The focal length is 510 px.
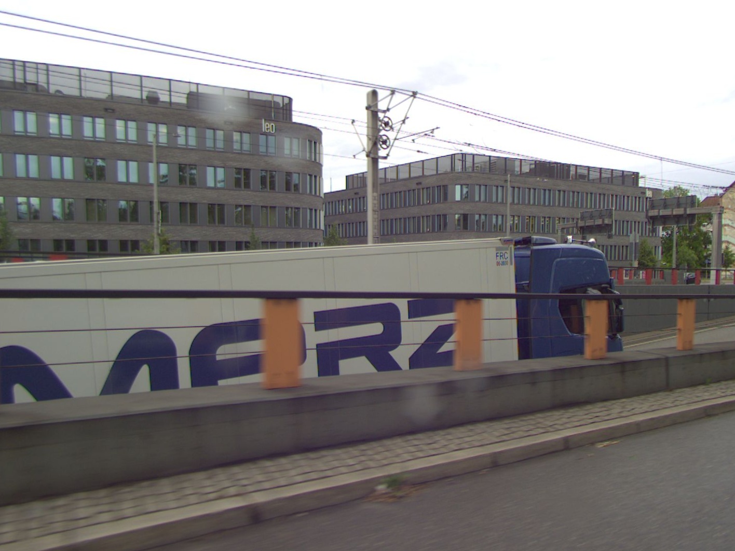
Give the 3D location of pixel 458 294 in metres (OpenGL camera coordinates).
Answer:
(1.23, -0.25, -6.92)

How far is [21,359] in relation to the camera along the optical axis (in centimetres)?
421

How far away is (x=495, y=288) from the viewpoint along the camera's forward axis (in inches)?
295

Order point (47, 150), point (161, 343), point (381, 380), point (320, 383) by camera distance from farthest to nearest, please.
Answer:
1. point (47, 150)
2. point (381, 380)
3. point (320, 383)
4. point (161, 343)

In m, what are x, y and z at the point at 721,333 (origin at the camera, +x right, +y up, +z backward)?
(14.37, -2.28, -20.40)

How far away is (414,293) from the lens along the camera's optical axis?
21.6 ft

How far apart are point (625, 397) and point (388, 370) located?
116 inches

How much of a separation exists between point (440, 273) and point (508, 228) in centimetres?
6434

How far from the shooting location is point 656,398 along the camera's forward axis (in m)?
6.46

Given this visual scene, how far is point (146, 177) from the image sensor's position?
50044 millimetres

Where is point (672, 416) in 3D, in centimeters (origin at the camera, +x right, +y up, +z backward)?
(357, -159, -586)

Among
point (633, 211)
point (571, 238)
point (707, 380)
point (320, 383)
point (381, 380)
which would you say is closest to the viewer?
point (320, 383)

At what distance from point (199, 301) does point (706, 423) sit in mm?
6016

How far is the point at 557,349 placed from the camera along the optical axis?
26.9 feet

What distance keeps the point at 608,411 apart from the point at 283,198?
171ft

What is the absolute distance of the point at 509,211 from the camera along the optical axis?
6848 cm

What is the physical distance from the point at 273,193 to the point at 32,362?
5205cm

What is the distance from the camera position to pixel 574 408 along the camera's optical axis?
5.69 m

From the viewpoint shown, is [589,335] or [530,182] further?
[530,182]

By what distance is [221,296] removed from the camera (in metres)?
5.34

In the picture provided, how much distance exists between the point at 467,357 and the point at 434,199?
6372cm

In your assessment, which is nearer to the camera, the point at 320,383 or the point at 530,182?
the point at 320,383

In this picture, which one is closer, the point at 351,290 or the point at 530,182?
the point at 351,290
